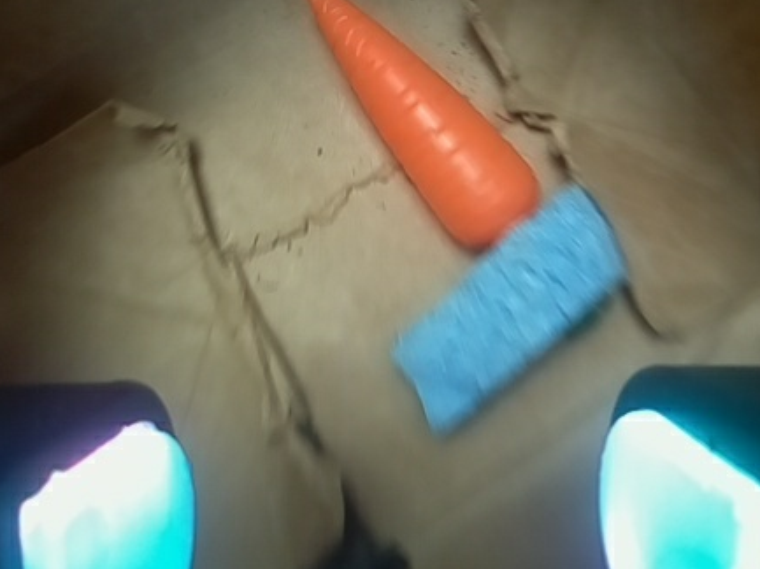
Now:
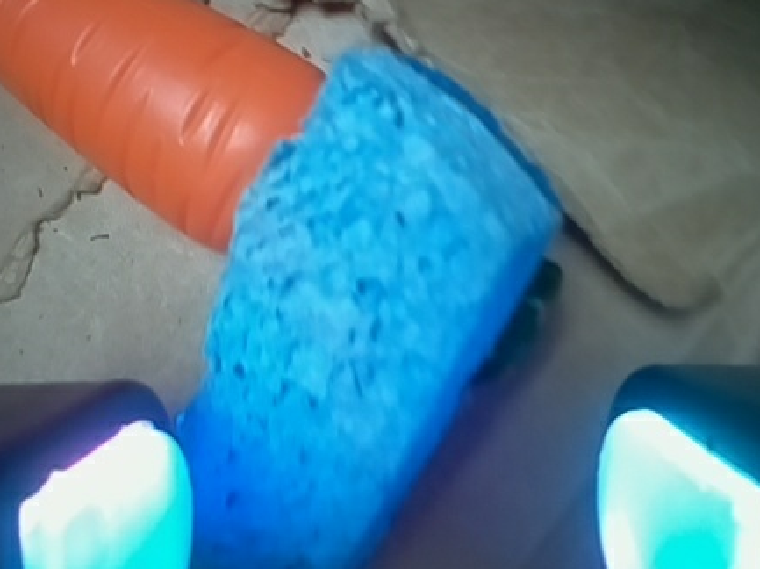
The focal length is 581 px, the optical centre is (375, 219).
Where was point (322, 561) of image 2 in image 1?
[487, 379]
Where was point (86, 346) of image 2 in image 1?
[362, 259]
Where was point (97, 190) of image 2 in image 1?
[386, 180]
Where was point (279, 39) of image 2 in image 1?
[502, 134]
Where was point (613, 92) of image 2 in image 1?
[659, 219]
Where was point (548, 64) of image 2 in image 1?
[633, 194]
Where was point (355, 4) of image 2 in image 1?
[547, 132]
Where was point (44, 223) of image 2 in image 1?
[353, 189]
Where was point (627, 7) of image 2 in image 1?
[680, 178]
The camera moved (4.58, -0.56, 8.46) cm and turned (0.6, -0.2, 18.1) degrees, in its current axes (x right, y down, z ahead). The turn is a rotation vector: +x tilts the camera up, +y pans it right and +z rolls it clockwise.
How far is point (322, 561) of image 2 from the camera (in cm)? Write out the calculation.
Same point in image 1: (487, 379)
Lens distortion: too large to triangulate
Estimated depth ≈ 6.1 cm
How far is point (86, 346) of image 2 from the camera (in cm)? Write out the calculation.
Same point in image 1: (362, 259)
Lens distortion: small
Without the rotation = (362, 259) rotated by (-0.6, 0.2, -18.1) degrees = (378, 267)
Disparity in x = 378 − 86 = 292 px
Pixels from centre = 378 − 375 = 3 px
Depth = (focal length × move right − pixels from centre × move ahead) ÷ disparity = (581 × 4.58 − 3 × 8.46) ÷ 292 = (2660.98 − 25.38) ÷ 292 = 2635.6 ÷ 292 = 9.0 cm
